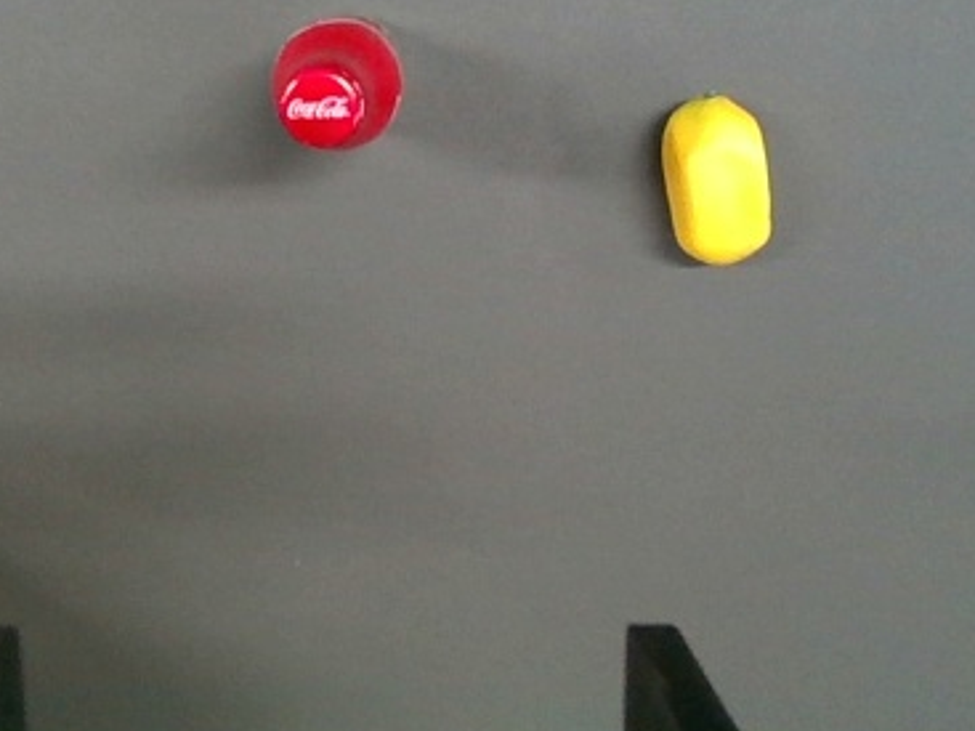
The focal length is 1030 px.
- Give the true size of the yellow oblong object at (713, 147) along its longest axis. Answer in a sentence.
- It measures roughly 3.1 in.
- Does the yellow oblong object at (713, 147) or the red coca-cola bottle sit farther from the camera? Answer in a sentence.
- The more distant is the yellow oblong object.
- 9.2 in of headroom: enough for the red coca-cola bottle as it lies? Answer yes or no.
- Yes.
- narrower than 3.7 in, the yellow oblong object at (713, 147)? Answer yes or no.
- Yes.
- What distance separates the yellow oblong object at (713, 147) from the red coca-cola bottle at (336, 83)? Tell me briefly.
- Close to 7.6 in.
